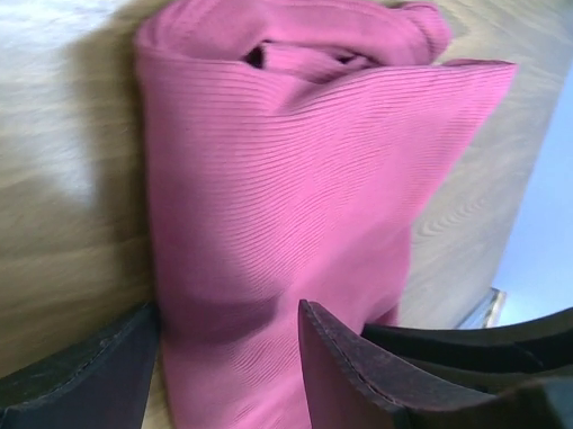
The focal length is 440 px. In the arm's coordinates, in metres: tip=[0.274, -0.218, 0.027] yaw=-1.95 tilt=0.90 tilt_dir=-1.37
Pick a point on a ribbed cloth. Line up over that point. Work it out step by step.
Ribbed cloth: pixel (305, 130)
Spot straight below the gripper: (225, 307)
Offset right in the picture ≈ 0.021 m
Offset up in the picture ≈ 0.058 m
Picture right, in the arm's axes = (cos(yaw), sin(yaw)) = (cos(-1.95), sin(-1.95)) = (-0.370, -0.929)
Picture up, in the arm's axes = (-sin(yaw), cos(yaw)) = (0.929, -0.370)
Move = offset right · picture right + offset up · picture up = 0.021 · (-0.370, -0.929) + 0.058 · (0.929, -0.370) = (0.046, -0.041) m
Goal = tip + move = (0.274, -0.218) + (0.046, -0.041) = (0.320, -0.259) m
Length of the move = √(0.046² + (-0.041)²) = 0.062 m
Lined up before the move (within 0.02 m)? 0.062 ≥ 0.02, so no
